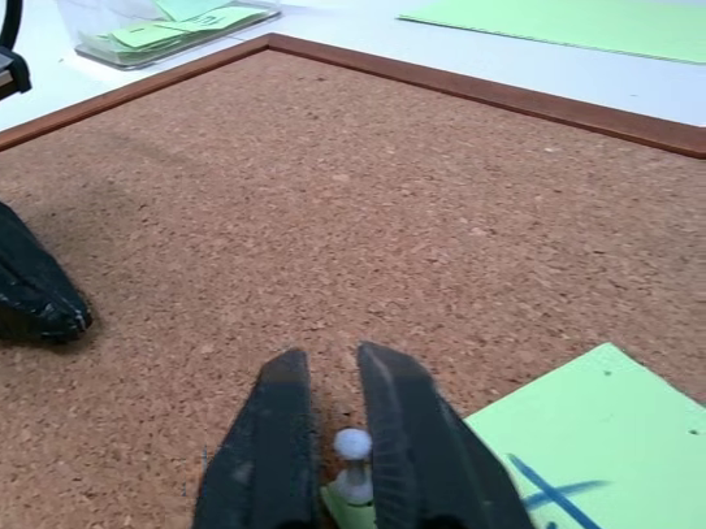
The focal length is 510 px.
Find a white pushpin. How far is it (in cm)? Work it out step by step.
Pixel: (351, 445)
Edge pixels: (353, 429), (353, 504)
Size in the image = 504 - 429 = 75 px
Actual size: about 1.4 cm
Distance = focal length * actual size / size in the image = 510 * 1.4 / 75 = 9.5 cm
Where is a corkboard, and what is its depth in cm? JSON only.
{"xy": [277, 202], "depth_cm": 17.4}
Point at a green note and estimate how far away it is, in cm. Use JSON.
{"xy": [641, 26], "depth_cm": 27.4}
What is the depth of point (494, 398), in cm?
10.9
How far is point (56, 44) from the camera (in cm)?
36.3
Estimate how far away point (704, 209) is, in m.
0.147
